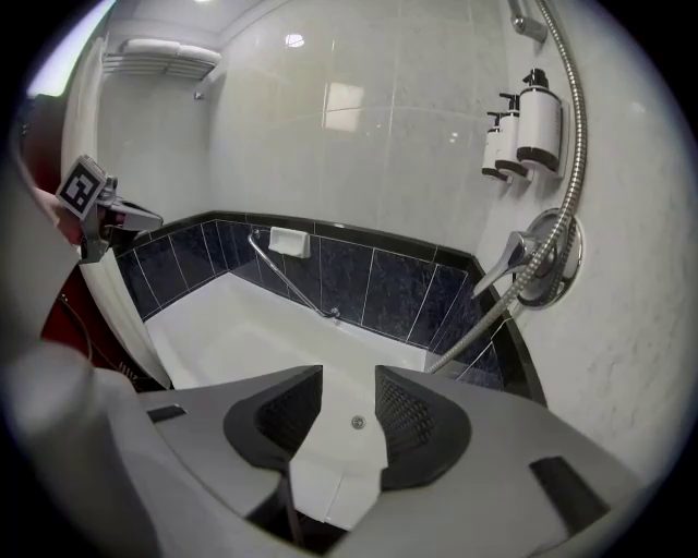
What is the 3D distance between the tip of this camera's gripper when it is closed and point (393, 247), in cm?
50.8

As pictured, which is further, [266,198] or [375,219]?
[266,198]

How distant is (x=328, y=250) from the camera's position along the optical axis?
675mm

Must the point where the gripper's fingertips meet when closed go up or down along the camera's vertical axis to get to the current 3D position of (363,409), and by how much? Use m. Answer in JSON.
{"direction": "down", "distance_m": 0.436}

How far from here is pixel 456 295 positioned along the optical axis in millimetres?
538

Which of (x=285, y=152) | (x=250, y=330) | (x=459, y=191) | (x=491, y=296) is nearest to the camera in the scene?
(x=491, y=296)

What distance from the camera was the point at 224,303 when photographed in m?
0.909

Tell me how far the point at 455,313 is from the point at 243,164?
3.742 ft

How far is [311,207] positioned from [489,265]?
625 mm

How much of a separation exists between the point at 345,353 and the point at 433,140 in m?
0.862

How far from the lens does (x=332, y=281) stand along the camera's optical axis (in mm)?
750

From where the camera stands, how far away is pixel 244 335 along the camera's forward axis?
2.508ft

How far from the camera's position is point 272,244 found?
75.3cm

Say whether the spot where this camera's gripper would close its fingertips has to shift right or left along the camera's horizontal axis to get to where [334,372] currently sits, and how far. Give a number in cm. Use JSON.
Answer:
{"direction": "left", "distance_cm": 6.4}

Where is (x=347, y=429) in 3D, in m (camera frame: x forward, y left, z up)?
(0.481, 0.012, -0.538)

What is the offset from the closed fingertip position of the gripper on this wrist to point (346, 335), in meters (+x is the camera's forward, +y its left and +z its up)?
(0.688, 0.015, -0.209)

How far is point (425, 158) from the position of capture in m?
0.385

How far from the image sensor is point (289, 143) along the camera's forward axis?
0.509m

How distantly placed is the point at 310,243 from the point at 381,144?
0.466 meters

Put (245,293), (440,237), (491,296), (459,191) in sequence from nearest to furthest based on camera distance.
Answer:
(491,296) < (459,191) < (440,237) < (245,293)

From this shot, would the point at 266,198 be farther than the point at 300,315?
No

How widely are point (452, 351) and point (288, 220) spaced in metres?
0.741

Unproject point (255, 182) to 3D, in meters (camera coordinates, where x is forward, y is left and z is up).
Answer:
(0.659, 0.458, 0.483)

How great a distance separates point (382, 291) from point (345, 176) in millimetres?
456

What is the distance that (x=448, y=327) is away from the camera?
522mm

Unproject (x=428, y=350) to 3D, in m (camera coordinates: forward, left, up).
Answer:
(0.686, -0.356, -0.313)

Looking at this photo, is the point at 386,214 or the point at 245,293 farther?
the point at 245,293
